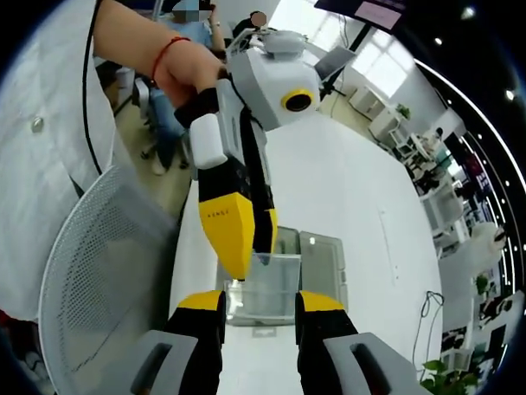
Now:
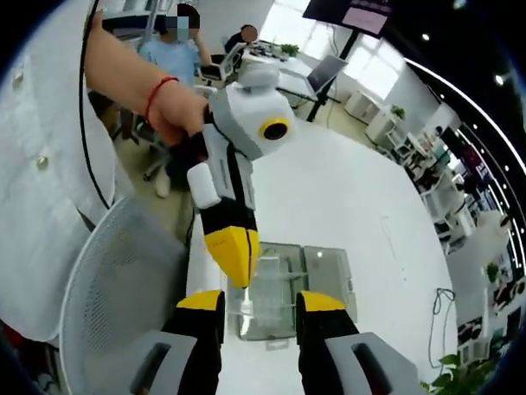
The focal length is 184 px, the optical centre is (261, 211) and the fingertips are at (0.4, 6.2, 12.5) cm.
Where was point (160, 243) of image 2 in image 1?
[150, 216]
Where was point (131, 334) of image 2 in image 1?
[115, 311]
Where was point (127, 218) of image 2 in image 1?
[117, 186]
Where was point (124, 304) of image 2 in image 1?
[108, 278]
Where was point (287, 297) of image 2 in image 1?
[279, 283]
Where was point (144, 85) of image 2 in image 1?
[152, 46]
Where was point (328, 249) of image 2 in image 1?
[324, 237]
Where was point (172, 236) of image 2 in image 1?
[164, 210]
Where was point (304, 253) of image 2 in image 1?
[299, 238]
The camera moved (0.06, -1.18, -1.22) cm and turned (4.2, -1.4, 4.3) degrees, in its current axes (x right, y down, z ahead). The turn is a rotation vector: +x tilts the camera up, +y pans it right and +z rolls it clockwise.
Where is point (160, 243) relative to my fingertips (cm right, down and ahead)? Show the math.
In image 1: (150, 216)
Lens distortion: too large to triangulate
Estimated depth ~ 23.5 cm
Right of the camera ~ -14.6 cm
Down from the camera ~ 4.7 cm
From the fingertips = (right, down, depth) - fingertips = (-14.6, 4.7, 23.5) - (0.4, 6.2, 12.5) = (-15.0, -1.5, 11.0) cm
Would the fingertips close on that exact spot? no
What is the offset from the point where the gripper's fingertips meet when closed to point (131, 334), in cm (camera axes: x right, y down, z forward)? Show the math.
In image 1: (115, 311)
Lens distortion: too large to triangulate
Estimated depth ~ 14.8 cm
Right of the camera ~ -16.4 cm
Down from the camera ~ 15.7 cm
From the fingertips = (right, down, depth) - fingertips = (-16.4, 15.7, 14.8) - (0.4, 6.2, 12.5) = (-16.8, 9.5, 2.3) cm
Would the fingertips close on that exact spot? no
